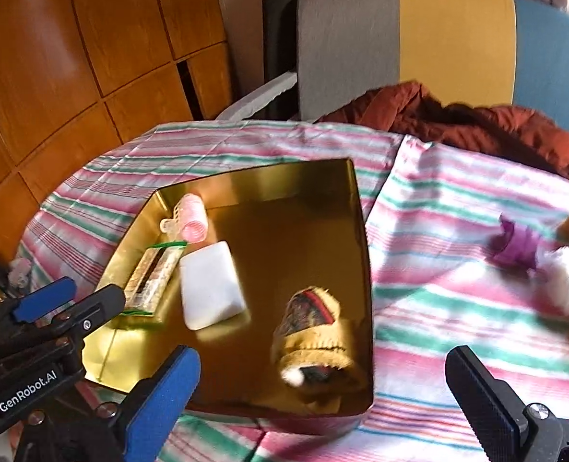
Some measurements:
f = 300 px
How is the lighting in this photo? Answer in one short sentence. The scene is brightly lit, with the right side of the cloth looking washed out.
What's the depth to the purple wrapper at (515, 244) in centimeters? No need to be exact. 23 cm.
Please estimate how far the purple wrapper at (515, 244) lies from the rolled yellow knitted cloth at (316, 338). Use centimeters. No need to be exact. 22 cm.
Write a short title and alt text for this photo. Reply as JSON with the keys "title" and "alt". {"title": "Gold Tray on a Striped Cloth", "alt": "A shiny gold tray holding a few small items sits on a striped cloth, with dark gripper fingers with blue pads at the edges of the view."}
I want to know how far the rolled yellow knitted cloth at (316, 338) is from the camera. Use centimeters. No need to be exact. 18 cm.
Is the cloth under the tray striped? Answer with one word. Yes
